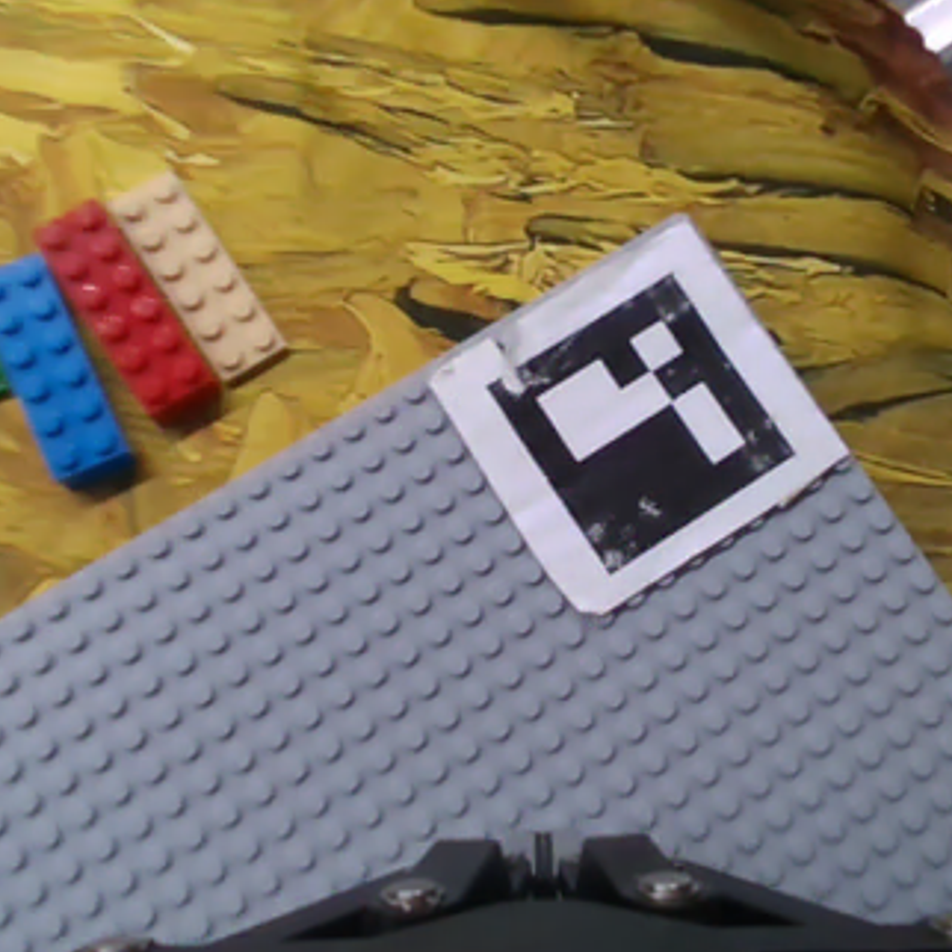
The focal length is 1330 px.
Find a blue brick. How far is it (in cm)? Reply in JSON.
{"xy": [19, 306], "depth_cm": 28.7}
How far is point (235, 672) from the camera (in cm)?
28.0
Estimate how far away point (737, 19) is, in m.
0.309
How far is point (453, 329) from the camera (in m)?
0.300
